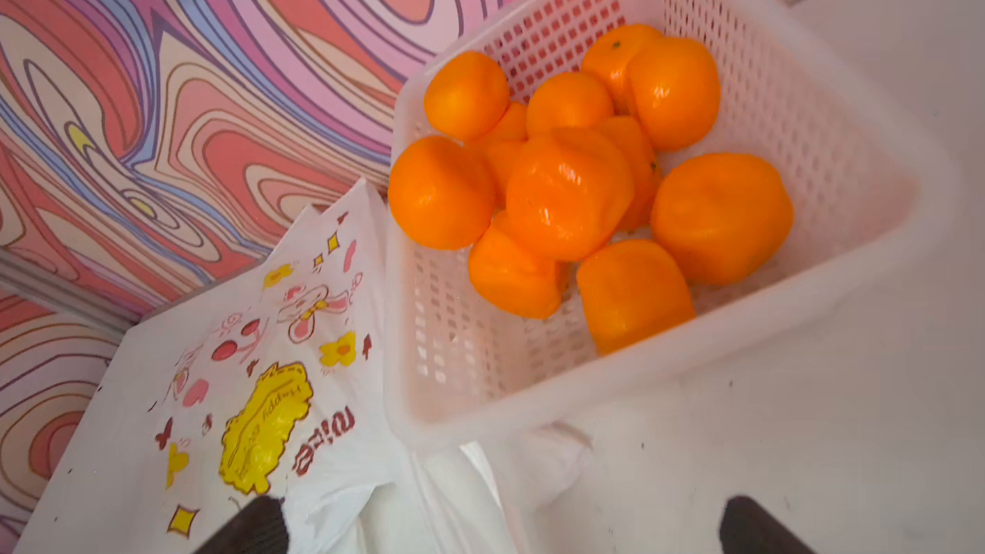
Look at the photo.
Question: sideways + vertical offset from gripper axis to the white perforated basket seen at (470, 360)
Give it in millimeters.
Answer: Move 22 millimeters to the left and 104 millimeters down.

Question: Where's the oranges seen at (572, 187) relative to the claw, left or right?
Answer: Pretty sure it's right.

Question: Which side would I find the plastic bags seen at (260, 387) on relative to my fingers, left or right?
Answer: Pretty sure it's left.

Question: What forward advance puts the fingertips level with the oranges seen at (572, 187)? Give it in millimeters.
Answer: Roughly 196 millimeters ahead of the tips.

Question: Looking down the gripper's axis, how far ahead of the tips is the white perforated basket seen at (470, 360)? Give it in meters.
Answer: Around 0.180 meters to go.

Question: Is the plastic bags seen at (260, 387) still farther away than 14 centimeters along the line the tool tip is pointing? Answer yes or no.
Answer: Yes.

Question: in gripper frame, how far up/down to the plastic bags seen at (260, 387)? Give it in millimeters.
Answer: For the arm to point straight at the plastic bags seen at (260, 387), its up/down shift in the gripper's own frame is 189 millimeters down.

